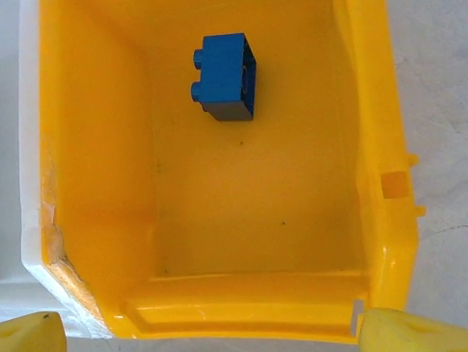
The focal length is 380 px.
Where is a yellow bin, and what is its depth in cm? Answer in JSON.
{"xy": [95, 147], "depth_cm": 15.8}
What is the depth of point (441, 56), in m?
0.173
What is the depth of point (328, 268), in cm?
17.7
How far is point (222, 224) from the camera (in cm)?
19.4
